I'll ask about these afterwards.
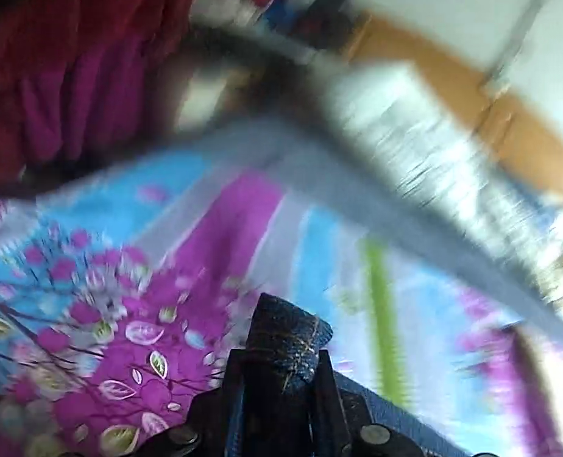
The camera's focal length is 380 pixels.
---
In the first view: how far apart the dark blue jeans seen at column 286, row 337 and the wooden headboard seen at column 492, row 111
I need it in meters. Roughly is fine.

Just about 1.62 m.

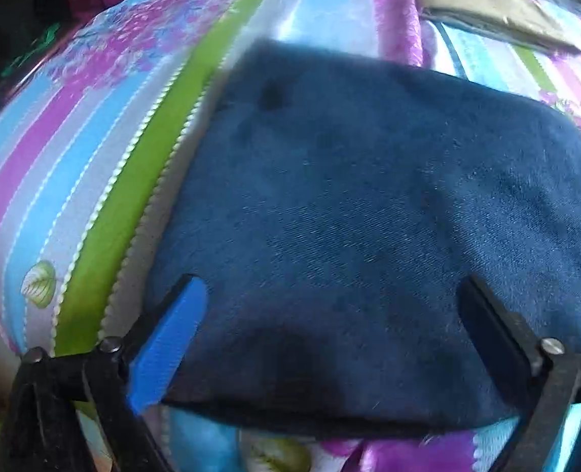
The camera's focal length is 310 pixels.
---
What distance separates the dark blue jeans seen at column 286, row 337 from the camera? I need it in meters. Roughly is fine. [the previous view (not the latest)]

Approximately 0.12 m.

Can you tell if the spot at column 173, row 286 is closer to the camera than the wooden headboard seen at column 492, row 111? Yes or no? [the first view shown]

Yes.

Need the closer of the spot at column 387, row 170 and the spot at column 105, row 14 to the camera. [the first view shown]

The spot at column 105, row 14 sits closer.

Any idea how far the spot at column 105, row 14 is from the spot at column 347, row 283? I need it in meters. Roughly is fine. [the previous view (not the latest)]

About 0.59 m apart.

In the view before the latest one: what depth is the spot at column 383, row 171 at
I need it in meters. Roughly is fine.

Close to 0.94 m.

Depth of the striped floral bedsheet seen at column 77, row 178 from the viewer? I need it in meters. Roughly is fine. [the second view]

Its depth is about 0.21 m.

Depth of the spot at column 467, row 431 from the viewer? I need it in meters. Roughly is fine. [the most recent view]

I'd say 0.10 m.

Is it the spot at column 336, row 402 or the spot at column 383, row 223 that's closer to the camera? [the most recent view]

It's the spot at column 336, row 402.

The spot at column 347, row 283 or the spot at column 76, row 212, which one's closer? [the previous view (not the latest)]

Pretty sure it's the spot at column 76, row 212.

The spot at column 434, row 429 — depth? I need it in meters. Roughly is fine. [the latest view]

It's roughly 0.10 m from the lens.

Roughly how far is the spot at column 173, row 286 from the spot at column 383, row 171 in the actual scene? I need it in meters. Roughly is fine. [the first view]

Roughly 0.77 m.

